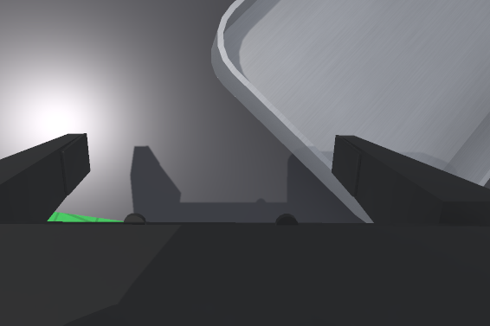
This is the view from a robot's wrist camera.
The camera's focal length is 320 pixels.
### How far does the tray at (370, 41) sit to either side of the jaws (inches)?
4.2 in right

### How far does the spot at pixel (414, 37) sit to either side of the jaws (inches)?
5.4 in right

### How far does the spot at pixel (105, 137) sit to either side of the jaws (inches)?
2.5 in left

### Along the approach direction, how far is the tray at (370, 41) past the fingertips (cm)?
Around 8.5 cm

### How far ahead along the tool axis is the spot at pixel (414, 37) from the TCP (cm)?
Around 8.9 cm

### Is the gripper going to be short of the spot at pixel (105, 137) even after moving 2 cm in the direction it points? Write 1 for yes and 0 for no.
1

